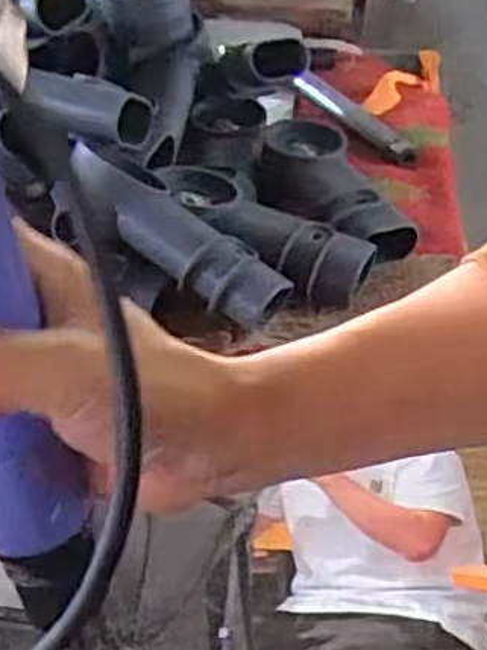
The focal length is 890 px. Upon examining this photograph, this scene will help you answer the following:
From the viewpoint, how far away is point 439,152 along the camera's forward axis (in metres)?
0.829

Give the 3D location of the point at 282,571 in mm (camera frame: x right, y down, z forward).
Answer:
(18, 112, 400)

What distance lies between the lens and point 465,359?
0.309 metres

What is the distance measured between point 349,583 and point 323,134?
422 millimetres

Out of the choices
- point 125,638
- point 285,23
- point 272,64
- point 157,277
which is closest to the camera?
point 125,638

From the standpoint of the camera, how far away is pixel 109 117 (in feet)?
1.844

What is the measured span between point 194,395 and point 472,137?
198.0 cm

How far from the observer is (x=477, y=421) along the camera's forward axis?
31.7 cm

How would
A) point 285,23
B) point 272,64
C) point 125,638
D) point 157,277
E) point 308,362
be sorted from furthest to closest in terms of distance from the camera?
point 285,23
point 272,64
point 157,277
point 125,638
point 308,362

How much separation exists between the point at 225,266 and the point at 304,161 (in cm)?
19.1

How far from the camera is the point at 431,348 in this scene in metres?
0.304

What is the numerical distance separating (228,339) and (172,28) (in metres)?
0.271

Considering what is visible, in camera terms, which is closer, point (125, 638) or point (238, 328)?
point (125, 638)

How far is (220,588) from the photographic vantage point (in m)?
0.395

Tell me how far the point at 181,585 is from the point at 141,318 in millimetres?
172

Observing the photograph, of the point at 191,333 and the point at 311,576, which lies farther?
the point at 191,333

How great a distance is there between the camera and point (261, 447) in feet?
0.927

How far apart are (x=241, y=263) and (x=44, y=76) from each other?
0.185m

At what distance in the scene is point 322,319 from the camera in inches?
22.78

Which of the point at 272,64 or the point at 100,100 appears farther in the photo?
the point at 272,64

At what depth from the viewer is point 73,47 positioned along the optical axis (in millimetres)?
673

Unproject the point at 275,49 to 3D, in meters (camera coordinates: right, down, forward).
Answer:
(0.026, -0.222, 0.720)

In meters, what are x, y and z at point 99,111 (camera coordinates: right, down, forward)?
(-0.092, -0.136, 0.566)
